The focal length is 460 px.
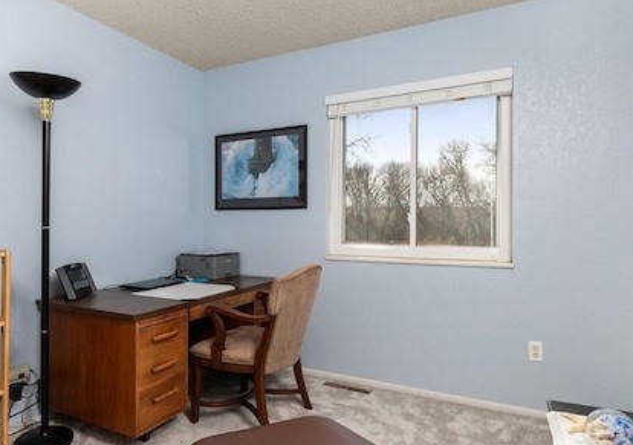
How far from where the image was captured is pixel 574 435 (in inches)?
68.4

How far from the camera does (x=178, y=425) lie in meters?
2.33

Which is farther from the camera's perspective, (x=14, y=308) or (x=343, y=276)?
(x=343, y=276)

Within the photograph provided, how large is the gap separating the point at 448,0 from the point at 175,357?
2.50 meters

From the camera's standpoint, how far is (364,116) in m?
3.32

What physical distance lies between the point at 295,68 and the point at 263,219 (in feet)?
3.76

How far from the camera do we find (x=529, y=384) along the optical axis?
282 cm

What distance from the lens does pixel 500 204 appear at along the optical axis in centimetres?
295

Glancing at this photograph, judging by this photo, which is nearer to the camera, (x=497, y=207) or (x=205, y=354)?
(x=205, y=354)

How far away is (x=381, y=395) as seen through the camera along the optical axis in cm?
300

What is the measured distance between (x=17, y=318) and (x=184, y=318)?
91cm

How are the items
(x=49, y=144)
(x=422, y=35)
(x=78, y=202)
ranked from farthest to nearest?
1. (x=422, y=35)
2. (x=78, y=202)
3. (x=49, y=144)

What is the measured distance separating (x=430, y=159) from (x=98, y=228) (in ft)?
7.18

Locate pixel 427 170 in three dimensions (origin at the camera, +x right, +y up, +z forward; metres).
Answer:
(0.71, 0.33, 3.15)

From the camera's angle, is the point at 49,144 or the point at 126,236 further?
the point at 126,236

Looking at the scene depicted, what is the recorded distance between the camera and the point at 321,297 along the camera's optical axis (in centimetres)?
333

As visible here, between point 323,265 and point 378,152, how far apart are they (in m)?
0.88

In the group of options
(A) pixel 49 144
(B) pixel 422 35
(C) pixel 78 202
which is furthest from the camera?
(B) pixel 422 35

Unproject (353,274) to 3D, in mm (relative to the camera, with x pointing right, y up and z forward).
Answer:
(245, -369, 3246)

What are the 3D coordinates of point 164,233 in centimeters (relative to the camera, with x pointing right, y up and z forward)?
(-115, -8, 331)

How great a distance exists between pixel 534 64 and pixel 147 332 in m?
2.58

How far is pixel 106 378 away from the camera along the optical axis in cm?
205

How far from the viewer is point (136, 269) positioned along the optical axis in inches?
119
